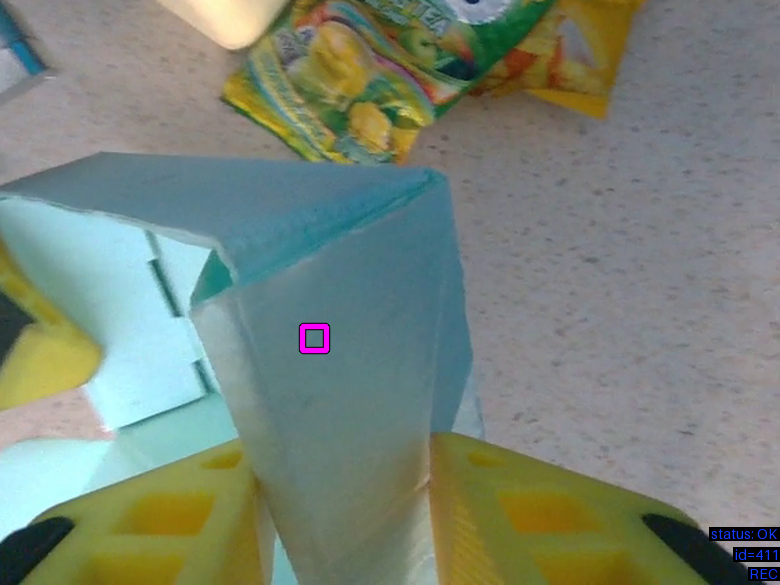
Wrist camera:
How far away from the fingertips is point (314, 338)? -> Point (314, 338) is located 1.3 inches from the end effector's fingertips.
